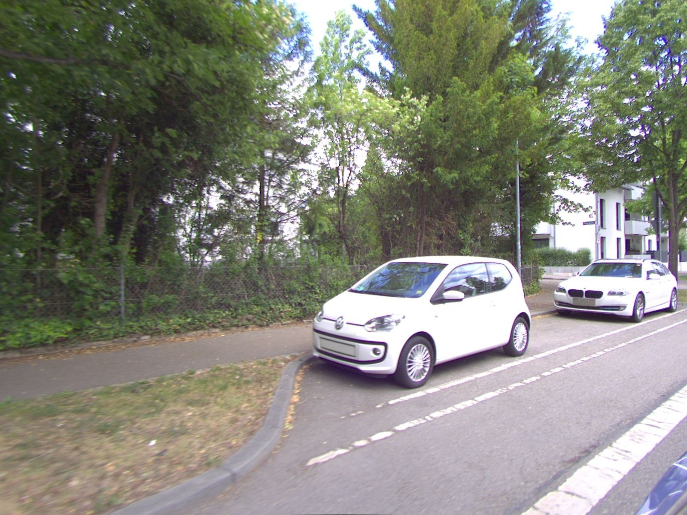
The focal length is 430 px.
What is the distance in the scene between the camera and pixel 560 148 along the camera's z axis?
18.1 metres

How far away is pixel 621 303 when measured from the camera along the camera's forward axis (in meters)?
9.75

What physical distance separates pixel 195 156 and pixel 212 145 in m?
1.26

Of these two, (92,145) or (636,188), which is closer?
(92,145)

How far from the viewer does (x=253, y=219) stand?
868cm

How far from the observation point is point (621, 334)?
8.16 m

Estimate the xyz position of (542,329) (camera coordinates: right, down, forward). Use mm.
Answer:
(3992, 1395, 8578)

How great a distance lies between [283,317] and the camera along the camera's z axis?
8291mm

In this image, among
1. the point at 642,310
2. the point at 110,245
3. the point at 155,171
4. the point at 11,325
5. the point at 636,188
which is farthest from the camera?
the point at 636,188

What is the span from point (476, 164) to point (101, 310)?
27.0 feet

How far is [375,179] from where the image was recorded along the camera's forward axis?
1056cm

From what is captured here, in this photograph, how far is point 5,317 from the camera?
18.9ft

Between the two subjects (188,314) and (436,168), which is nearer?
(188,314)

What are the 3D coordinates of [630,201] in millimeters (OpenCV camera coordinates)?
(20485, -3853, 30297)

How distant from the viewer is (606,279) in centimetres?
1020

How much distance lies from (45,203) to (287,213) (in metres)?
4.48

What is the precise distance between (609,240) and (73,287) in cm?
3643

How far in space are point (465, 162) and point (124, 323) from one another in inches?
314

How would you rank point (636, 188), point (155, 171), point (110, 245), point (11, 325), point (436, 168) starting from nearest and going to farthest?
point (11, 325)
point (110, 245)
point (155, 171)
point (436, 168)
point (636, 188)

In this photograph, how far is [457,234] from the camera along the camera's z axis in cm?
1198

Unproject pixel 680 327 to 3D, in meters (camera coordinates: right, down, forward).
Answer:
(7.01, 1.40, 8.85)

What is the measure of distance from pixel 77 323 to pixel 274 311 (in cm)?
322
